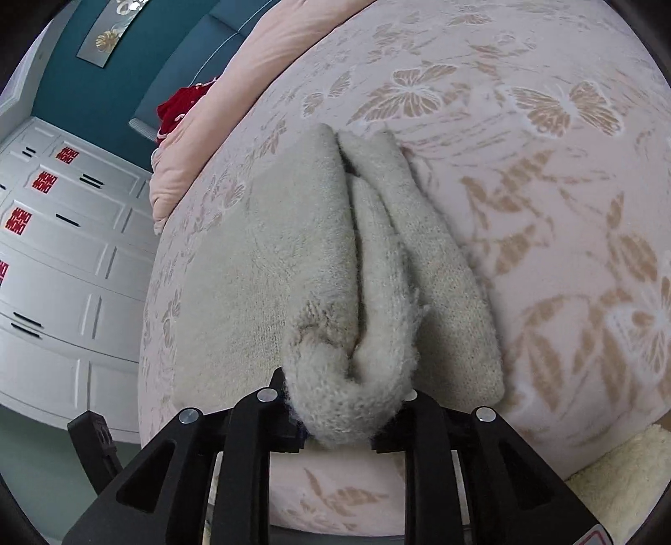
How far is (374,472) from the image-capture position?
13.2cm

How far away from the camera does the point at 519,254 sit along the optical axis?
0.384 feet

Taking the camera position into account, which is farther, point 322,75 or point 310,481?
point 322,75

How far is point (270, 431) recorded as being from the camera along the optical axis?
70 mm

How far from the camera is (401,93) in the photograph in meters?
0.234

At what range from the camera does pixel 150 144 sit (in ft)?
4.838

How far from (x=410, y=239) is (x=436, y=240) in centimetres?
1.3

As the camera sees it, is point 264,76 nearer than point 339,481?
No

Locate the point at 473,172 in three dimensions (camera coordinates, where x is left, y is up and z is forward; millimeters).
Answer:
(-94, 76, 151)

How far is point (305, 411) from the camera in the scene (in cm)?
7.1

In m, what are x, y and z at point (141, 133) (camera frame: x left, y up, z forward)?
(1.435, 1.082, 1.254)

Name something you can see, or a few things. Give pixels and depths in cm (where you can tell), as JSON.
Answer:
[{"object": "pink quilt", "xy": [252, 67], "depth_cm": 65.4}, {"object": "garment", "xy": [336, 302]}]

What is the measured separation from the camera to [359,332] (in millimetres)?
95

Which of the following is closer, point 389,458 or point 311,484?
point 389,458

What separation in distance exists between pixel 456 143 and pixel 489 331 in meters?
0.148

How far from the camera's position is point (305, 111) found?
0.380 meters

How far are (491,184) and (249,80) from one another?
93.2 cm

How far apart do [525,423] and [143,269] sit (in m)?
1.892
